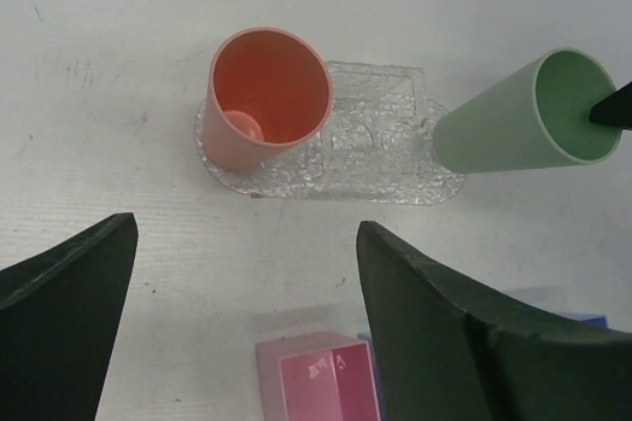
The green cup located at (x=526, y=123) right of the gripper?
yep

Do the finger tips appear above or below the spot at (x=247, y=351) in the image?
In the image, the finger tips are above the spot at (x=247, y=351).

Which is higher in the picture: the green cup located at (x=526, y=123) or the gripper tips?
In the picture, the green cup located at (x=526, y=123) appears higher than the gripper tips.

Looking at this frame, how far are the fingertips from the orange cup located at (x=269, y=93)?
The orange cup located at (x=269, y=93) is 26.9 centimetres away.

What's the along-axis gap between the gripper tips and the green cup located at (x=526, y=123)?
That'd be 16.0 centimetres.

